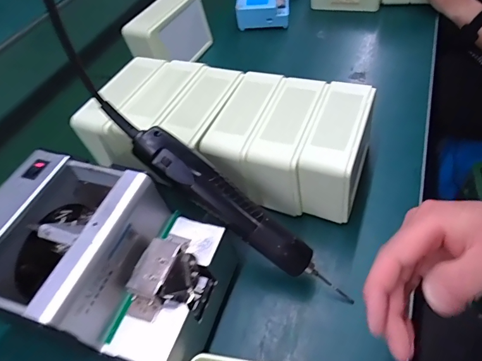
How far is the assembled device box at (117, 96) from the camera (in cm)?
47.2
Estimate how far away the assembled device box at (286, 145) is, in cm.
43.8
